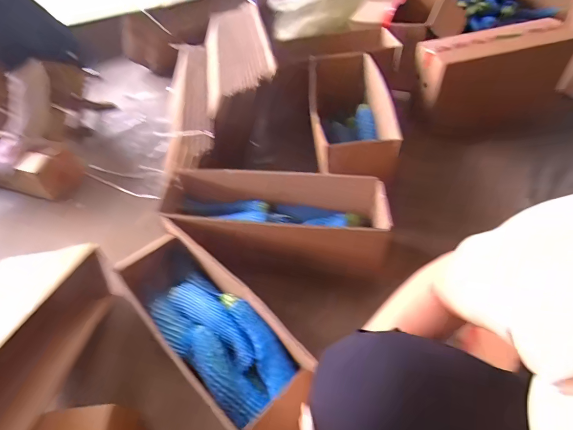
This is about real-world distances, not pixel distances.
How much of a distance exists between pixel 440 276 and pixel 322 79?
0.89 metres

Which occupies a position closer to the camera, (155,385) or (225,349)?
(225,349)

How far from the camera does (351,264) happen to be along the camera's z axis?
2.702ft

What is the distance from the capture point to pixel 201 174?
0.88 meters

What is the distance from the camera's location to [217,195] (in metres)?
0.92

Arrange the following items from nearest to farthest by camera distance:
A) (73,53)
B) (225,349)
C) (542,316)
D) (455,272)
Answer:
(542,316) → (455,272) → (225,349) → (73,53)

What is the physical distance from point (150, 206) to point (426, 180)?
2.940 feet

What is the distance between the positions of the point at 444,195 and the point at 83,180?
48.17 inches

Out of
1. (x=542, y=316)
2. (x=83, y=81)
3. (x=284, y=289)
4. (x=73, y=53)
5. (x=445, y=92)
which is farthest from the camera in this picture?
(x=83, y=81)

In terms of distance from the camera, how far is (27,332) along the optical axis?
729 millimetres

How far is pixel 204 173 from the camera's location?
0.88 m

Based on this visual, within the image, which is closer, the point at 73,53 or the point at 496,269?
the point at 496,269

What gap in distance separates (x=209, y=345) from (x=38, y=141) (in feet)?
3.26

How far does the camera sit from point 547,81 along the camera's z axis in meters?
1.06

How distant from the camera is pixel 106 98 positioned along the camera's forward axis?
1.44m

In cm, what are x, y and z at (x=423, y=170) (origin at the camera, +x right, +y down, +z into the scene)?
(44.6, -14.4, 109.2)

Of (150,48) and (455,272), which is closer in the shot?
(455,272)

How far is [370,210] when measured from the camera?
89.4 cm

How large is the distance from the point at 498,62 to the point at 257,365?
110.1 centimetres

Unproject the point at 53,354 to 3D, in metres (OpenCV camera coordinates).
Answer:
(-0.504, 0.301, 0.727)

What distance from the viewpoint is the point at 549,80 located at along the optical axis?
1.05 m

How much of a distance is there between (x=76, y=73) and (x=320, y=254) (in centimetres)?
122.3

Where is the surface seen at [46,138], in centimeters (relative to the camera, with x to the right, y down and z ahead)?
(-82.7, -26.5, 115.6)
